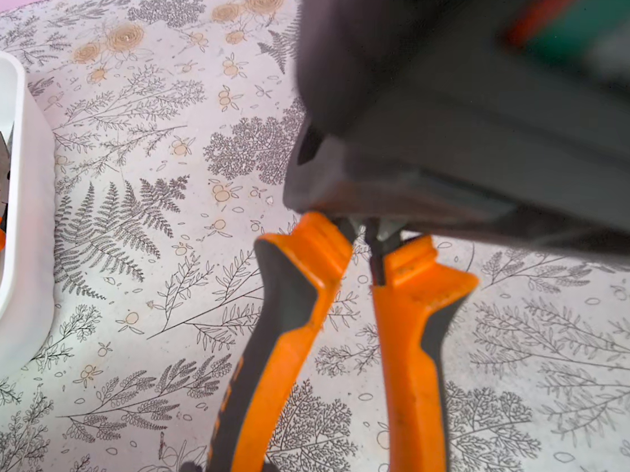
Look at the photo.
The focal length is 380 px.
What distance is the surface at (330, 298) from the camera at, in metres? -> 0.076m.
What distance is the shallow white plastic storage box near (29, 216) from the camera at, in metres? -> 0.216m.
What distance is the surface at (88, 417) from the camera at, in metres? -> 0.203m.
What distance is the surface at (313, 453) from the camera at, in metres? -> 0.206m.
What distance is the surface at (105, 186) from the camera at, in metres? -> 0.283m.
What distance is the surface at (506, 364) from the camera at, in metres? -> 0.238m.
